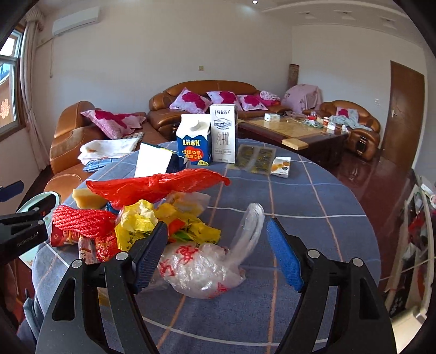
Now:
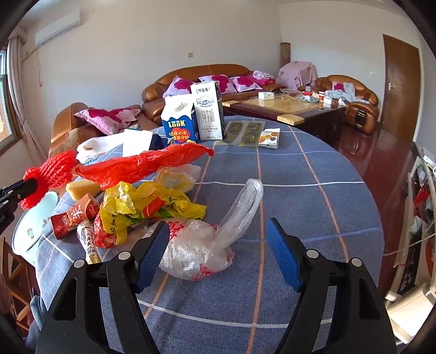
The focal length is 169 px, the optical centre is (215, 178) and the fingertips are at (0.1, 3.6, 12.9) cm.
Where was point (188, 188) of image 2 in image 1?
[199, 213]
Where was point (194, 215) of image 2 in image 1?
[210, 237]
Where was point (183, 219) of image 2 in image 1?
[200, 242]
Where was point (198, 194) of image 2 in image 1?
[213, 219]
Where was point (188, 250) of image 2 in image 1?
[206, 271]
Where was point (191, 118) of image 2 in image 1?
[207, 139]
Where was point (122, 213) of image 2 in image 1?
[143, 230]
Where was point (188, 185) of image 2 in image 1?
[198, 211]
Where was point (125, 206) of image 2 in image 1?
[148, 222]
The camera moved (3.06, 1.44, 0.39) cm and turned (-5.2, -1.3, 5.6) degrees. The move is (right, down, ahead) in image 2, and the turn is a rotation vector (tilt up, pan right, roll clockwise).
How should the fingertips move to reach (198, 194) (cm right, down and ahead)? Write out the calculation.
In image 1: (213, 219)
Lens distortion: small
Corrected for the turn = (213, 219) rotated by (5.2, 1.3, -5.6) degrees = (220, 203)
Disparity in x = 220 - 198 = 22 px
Pixels from centre = 220 - 215 = 5 px
Depth = (focal length * move right - pixels from centre * move ahead) / disparity = (169 * 3.06 - 5 * 0.39) / 22 = (517.14 - 1.95) / 22 = 515.19 / 22 = 23.4 cm
Right of the camera = (x - centre x) * depth / focal length = (198 - 215) * 23.4 / 169 = -2.4 cm
Down from the camera = (y - centre y) * depth / focal length = (194 - 178) * 23.4 / 169 = 2.2 cm
Offset = (right, down, depth) - fingertips = (-2.4, 2.2, 23.4) - (0.1, 3.6, 12.9) = (-2.5, -1.4, 10.5) cm
Between the fingers? no
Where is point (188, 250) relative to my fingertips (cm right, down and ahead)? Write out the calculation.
In image 1: (206, 271)
Lens distortion: too large to triangulate
Depth ≈ 12.2 cm
Right of the camera ≈ -2.1 cm
Down from the camera ≈ 5.6 cm
Offset = (right, down, depth) - fingertips = (-2.1, 5.6, 12.2) - (0.1, 3.6, 12.9) = (-2.2, 2.0, -0.7) cm
Between the fingers? maybe
